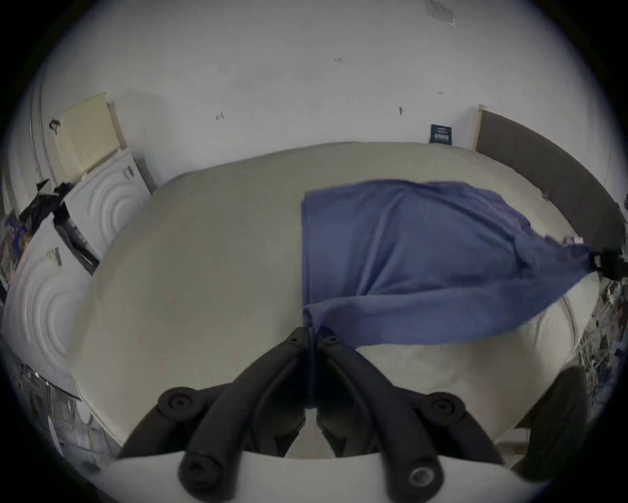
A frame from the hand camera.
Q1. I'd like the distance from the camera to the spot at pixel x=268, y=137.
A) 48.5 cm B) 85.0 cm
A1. B

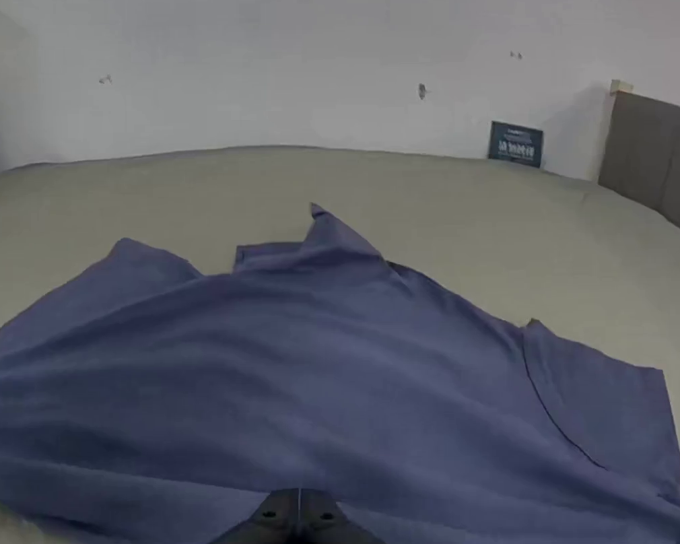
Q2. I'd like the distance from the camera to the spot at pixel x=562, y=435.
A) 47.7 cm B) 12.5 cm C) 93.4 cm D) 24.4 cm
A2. D

